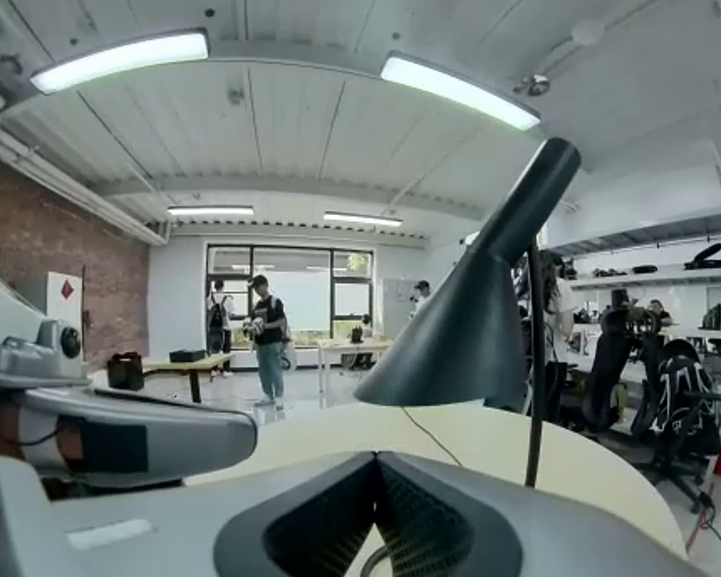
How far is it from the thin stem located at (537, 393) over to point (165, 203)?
I'd say 4.13 meters.
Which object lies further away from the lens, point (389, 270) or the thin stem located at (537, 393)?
Point (389, 270) sits farther back.
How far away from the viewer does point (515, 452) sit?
Roughly 0.41 meters from the viewpoint.
